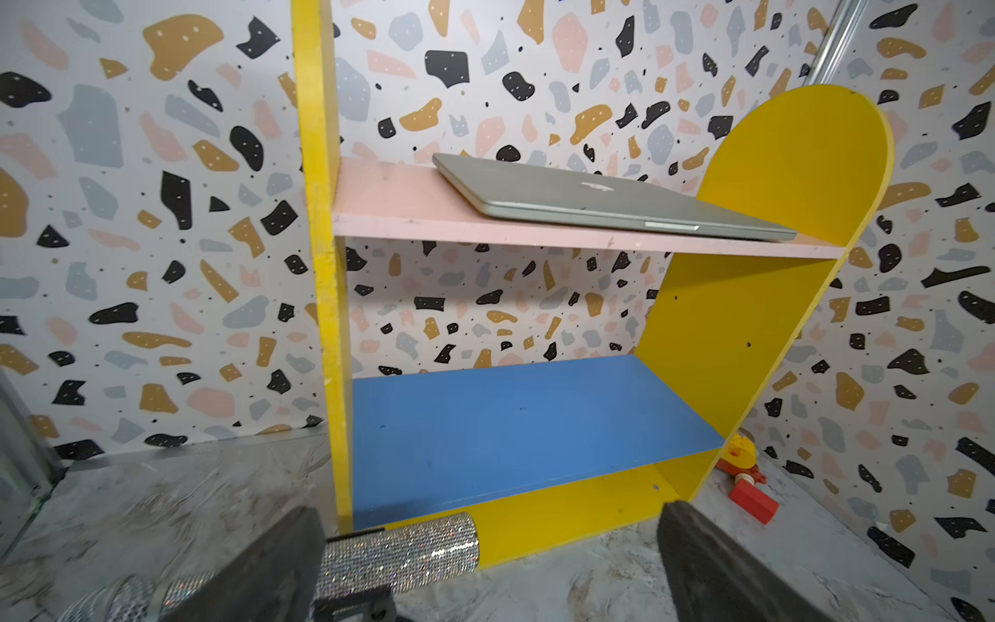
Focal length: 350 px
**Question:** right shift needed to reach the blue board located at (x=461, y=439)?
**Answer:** no

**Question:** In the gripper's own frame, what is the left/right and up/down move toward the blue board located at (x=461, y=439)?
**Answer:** 35 millimeters to the left / 214 millimeters down

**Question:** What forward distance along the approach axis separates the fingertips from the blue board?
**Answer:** 250 millimeters

